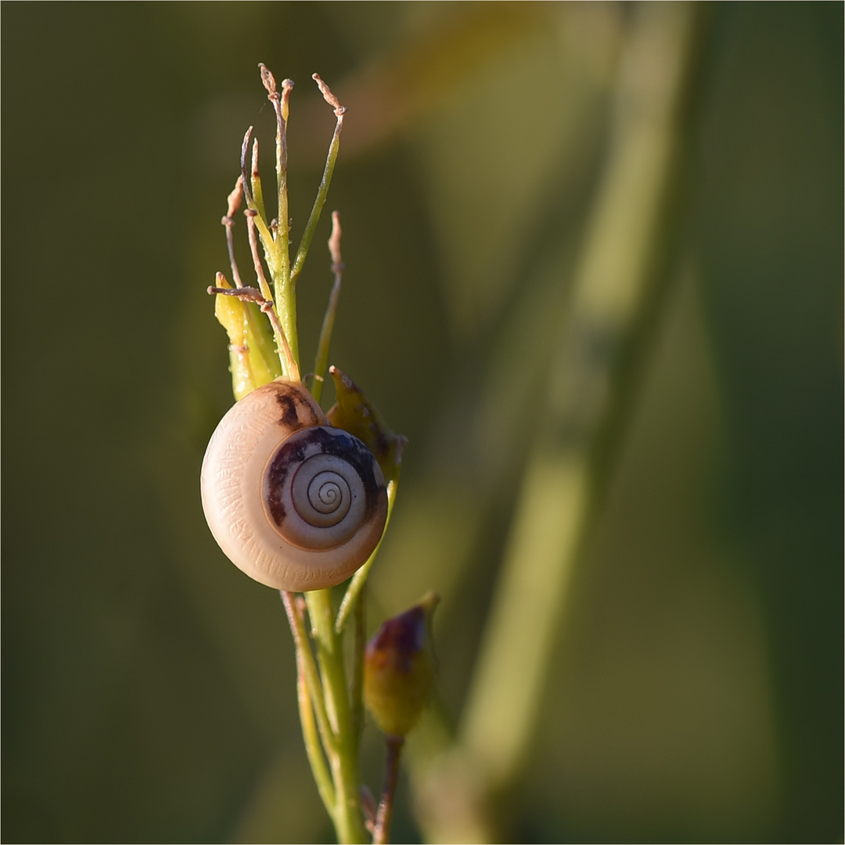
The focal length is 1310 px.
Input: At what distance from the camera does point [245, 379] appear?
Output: 8.2 centimeters.
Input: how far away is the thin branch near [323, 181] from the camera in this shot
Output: 7.6 centimeters.
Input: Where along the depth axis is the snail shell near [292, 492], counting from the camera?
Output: 7.8 centimeters.
